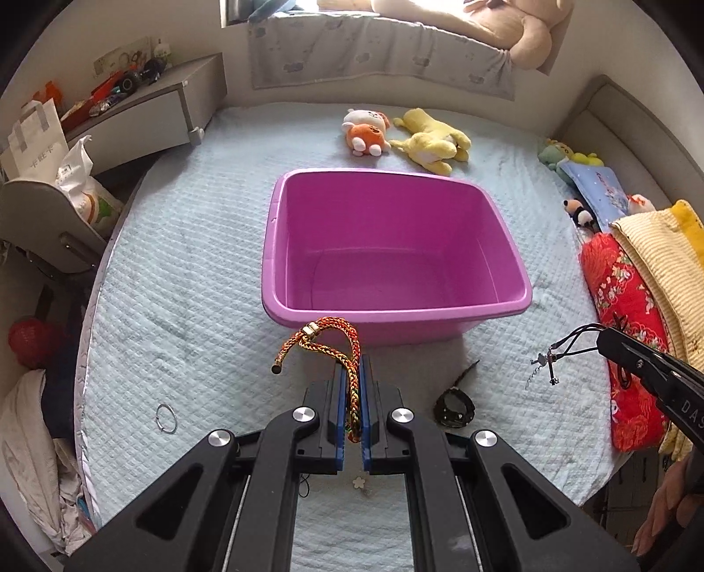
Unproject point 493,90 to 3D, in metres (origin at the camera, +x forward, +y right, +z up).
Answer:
(0.860, 0.658, 0.950)

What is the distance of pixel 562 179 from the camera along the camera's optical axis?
0.862 m

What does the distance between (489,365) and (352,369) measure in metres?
0.448

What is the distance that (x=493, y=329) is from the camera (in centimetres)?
49.6

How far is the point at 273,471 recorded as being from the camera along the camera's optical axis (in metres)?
0.054

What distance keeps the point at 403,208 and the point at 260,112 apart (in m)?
0.763

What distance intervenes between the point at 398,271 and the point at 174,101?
2.406 ft

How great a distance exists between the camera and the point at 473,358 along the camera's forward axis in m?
0.464

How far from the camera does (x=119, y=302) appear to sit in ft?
1.388

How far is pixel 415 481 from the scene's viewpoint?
5.9cm

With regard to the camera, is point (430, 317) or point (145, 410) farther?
point (145, 410)

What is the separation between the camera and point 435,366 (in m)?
0.450

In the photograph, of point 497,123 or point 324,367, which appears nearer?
point 324,367

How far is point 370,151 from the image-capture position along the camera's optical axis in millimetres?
673

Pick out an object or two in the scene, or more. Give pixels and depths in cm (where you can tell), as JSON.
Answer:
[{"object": "purple plastic tub", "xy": [484, 308], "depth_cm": 30.1}, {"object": "silver ring", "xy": [166, 418]}, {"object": "red quilt", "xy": [625, 321]}, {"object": "orange braided bracelet", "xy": [326, 337]}, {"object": "black watch", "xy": [456, 405], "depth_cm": 41.6}, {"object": "grey cabinet", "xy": [145, 115]}]

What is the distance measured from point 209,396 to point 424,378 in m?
0.368

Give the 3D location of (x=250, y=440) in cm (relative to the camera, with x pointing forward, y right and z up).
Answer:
(7.3, -3.2, -4.6)
